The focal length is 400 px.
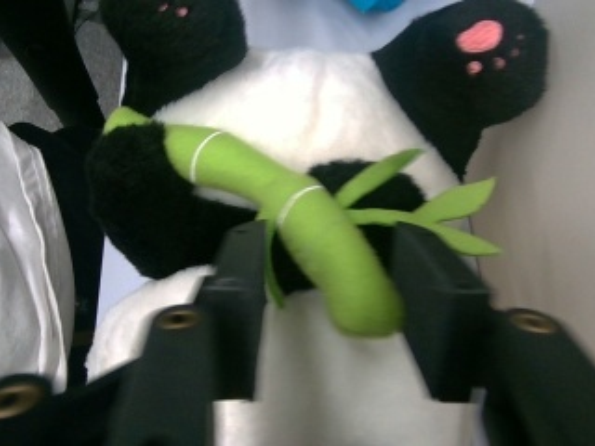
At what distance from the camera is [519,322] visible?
67mm

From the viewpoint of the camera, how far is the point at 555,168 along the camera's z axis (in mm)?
155

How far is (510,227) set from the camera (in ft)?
0.633

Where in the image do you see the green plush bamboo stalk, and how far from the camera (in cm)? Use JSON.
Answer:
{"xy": [296, 218], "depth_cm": 11.5}

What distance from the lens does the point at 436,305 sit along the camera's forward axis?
0.244 feet

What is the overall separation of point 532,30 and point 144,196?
0.473ft

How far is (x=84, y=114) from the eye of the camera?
0.491 metres

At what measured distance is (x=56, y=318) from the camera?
0.958 feet

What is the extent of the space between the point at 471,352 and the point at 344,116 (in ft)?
0.334

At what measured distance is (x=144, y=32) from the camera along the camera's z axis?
0.147 m

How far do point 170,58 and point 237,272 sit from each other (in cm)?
10.7

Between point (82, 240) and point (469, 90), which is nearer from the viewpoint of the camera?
point (469, 90)

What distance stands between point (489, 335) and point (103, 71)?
1.302 metres

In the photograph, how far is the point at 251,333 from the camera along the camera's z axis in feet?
0.246

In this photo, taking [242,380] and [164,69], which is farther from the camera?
[164,69]

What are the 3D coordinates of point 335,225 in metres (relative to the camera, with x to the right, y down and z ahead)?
(0.010, 0.001, 0.102)

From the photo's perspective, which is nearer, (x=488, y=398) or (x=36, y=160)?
(x=488, y=398)

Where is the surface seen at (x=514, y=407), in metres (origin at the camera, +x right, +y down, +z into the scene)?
(0.033, 0.028, 0.062)
